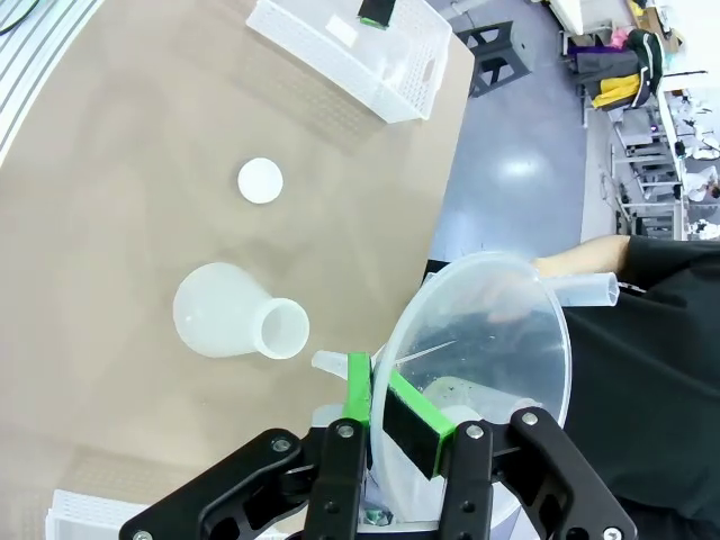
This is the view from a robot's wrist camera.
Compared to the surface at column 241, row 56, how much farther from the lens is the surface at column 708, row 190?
2970 mm

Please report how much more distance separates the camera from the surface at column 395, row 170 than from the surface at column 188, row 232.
189 mm

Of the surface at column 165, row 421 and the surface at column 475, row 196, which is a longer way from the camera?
The surface at column 475, row 196

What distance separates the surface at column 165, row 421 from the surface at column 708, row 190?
5323 mm

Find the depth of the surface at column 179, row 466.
404 mm

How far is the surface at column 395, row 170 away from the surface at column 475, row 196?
1690 mm

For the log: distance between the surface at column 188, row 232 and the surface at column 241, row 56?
231 mm

